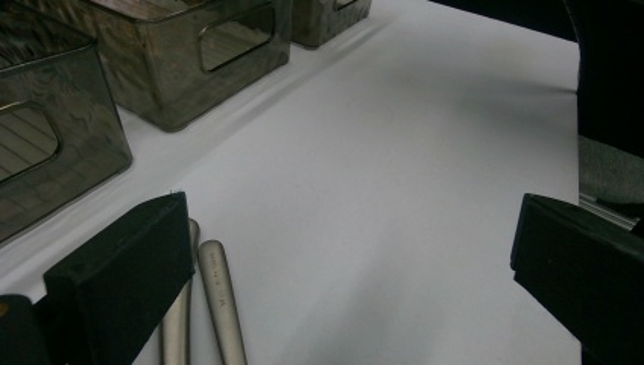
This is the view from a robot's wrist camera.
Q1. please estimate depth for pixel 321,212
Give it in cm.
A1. 20.4 centimetres.

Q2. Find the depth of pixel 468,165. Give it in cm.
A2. 25.3 centimetres.

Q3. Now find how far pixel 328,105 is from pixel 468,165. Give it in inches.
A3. 4.9 inches.

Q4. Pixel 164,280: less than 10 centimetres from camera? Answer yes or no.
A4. Yes.

